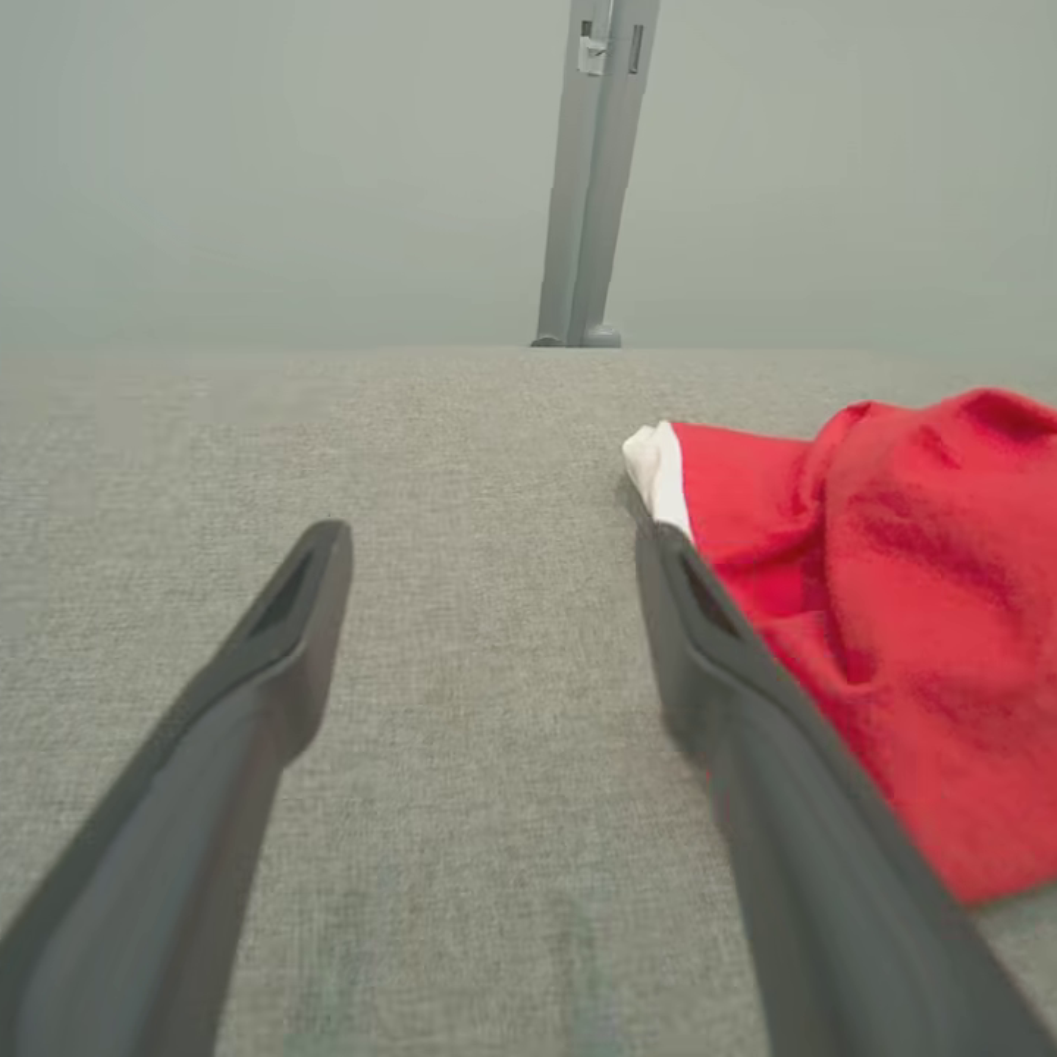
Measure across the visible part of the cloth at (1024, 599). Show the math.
True size ≈ 11.7 cm
Endpoints: (1003, 392), (1054, 876)
Size in pixels = √((1054 − 1003)² + (876 − 392)²) = 487 px
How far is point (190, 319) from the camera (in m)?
0.649
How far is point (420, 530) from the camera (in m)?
0.249
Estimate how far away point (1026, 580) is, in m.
0.156
